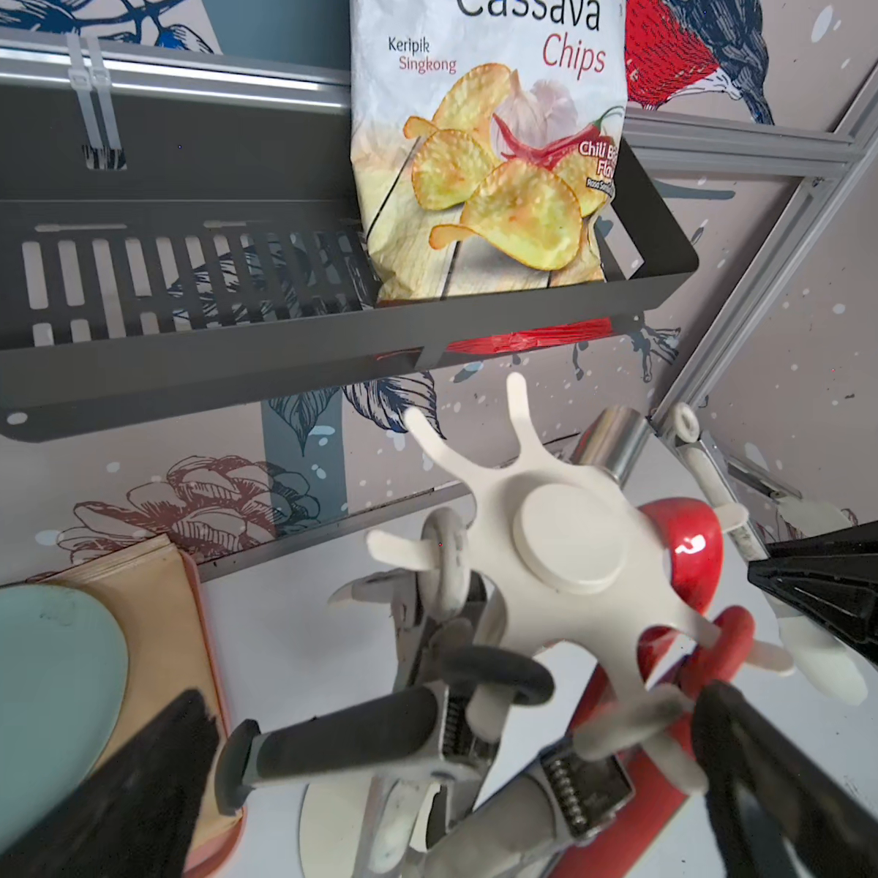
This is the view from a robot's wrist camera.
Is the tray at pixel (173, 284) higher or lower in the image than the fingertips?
higher

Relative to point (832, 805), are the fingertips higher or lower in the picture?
higher

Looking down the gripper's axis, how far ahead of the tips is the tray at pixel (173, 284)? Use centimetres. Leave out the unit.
19.5

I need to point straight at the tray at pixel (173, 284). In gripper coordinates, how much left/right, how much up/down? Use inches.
5.5 left, 1.4 up

